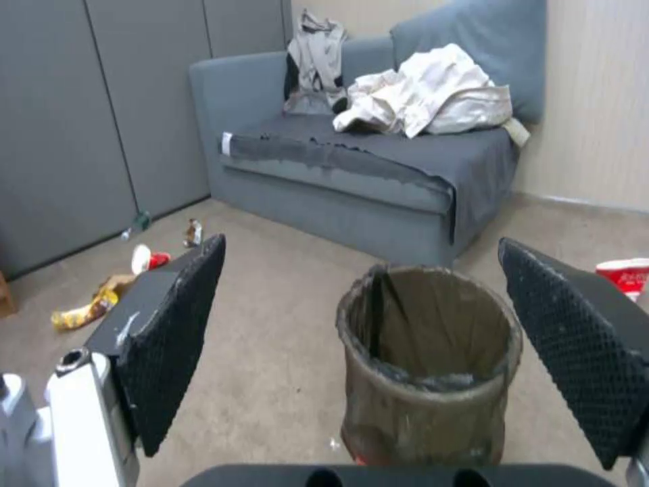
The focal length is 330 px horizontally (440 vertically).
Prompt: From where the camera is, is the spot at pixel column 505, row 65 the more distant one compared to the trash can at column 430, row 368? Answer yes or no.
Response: Yes

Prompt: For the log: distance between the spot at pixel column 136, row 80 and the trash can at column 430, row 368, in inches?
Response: 66.3 in

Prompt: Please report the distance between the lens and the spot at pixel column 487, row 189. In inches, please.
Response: 43.3 in

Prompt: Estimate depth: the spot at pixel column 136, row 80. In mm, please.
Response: 1608 mm

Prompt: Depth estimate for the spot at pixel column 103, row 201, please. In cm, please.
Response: 160.3 cm

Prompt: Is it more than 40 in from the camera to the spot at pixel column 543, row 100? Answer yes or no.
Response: Yes

